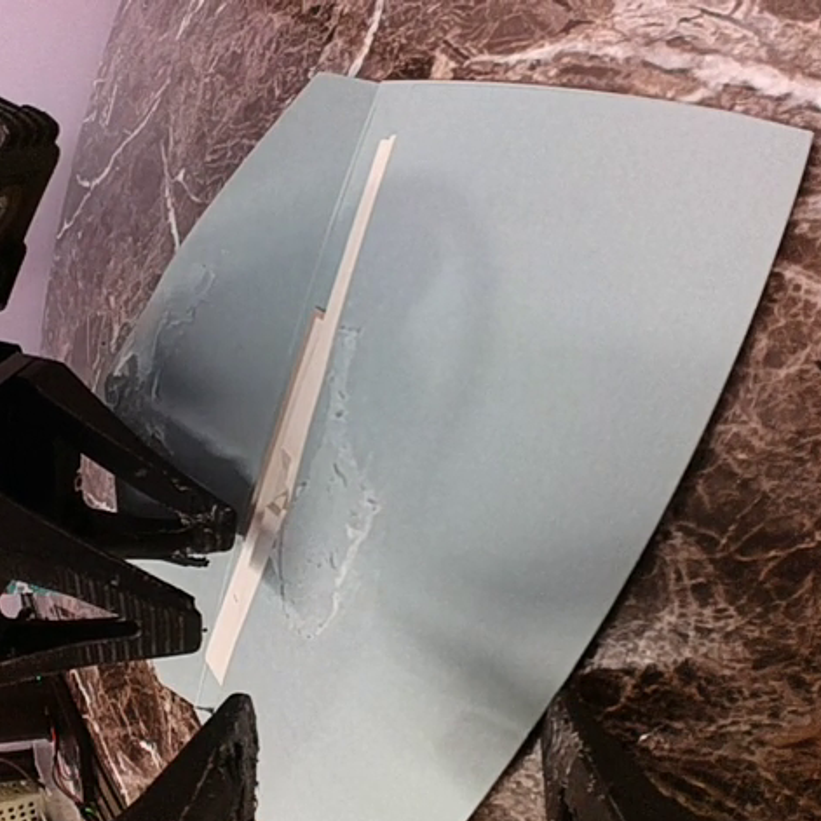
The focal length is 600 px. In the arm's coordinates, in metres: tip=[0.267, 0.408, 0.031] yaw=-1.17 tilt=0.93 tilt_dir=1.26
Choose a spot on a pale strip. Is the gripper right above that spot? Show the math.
Pale strip: at (288, 443)
Spot straight below the gripper: (471, 695)
Error right in the picture ≈ -0.060 m
Error up in the picture ≈ 0.053 m
Picture right, in the arm's axes = (cos(yaw), sin(yaw)) = (cos(-1.17), sin(-1.17)) = (0.390, -0.921)
Picture up, in the arm's axes = (-sin(yaw), cos(yaw)) = (0.921, 0.390)
Move = error right × picture right + error up × picture up = -0.060 × (0.390, -0.921) + 0.053 × (0.921, 0.390) = (0.025, 0.076) m
New position = tip + move = (0.267, 0.408) + (0.025, 0.076) = (0.292, 0.484) m
Distance to move = √(0.025² + 0.076²) = 0.080 m
Lined up (within 0.02 m)? 0.080 ≥ 0.02, so no
